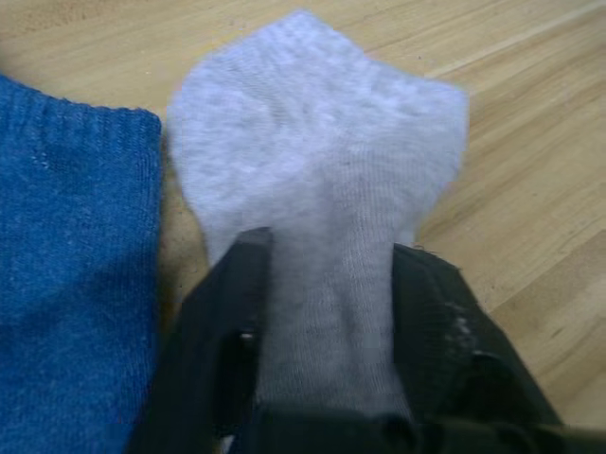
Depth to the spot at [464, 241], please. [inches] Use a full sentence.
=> The spot at [464, 241] appears at a camera distance of 5.4 inches.
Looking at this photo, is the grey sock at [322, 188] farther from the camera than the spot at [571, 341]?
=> No.
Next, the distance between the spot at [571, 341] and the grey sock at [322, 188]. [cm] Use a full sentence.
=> A string stretched from the spot at [571, 341] to the grey sock at [322, 188] would measure 10.5 centimeters.
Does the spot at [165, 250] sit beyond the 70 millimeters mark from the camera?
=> Yes.
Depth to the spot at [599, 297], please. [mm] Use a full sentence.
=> The spot at [599, 297] lies at roughly 133 millimeters from the camera.
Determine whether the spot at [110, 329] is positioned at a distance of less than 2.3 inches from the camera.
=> No.
